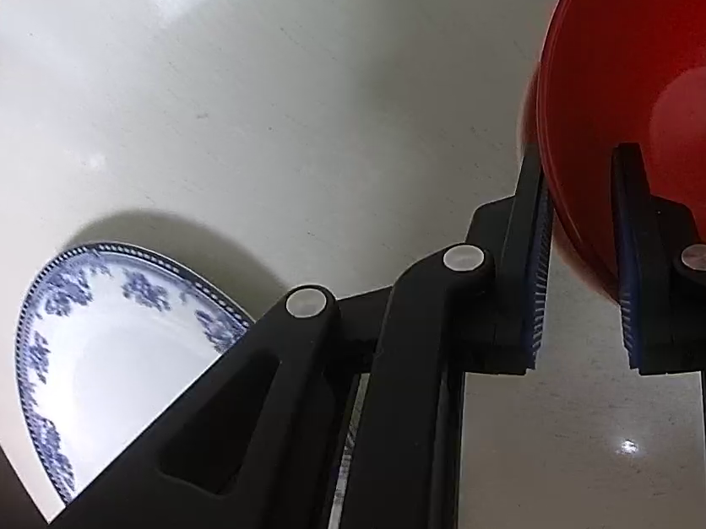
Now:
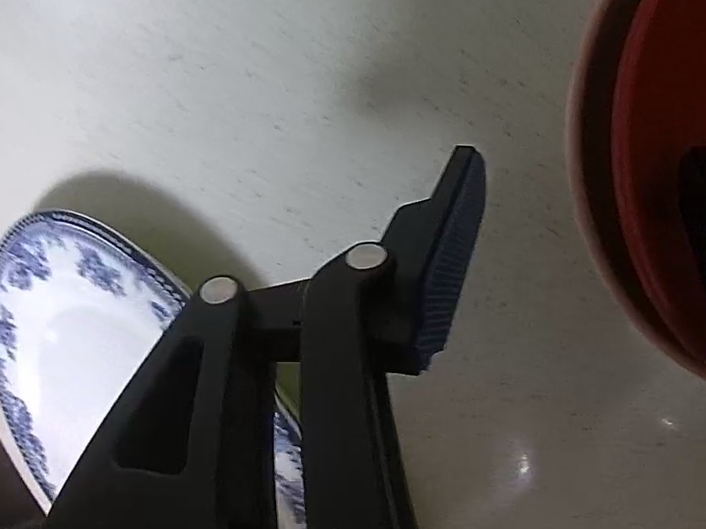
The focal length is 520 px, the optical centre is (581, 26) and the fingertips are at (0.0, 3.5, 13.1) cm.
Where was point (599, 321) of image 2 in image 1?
[566, 330]
